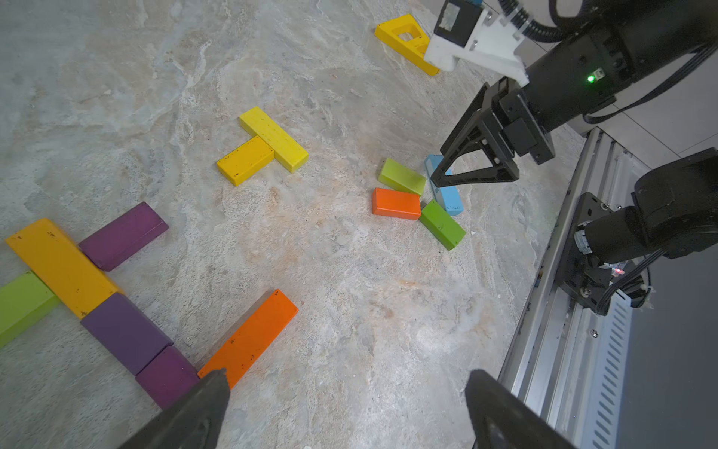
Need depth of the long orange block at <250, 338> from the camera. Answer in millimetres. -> Roughly 215 mm from the viewpoint.
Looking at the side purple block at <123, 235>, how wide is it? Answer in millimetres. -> Maybe 32 mm.
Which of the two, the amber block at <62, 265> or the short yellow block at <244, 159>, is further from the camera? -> The short yellow block is the more distant one.
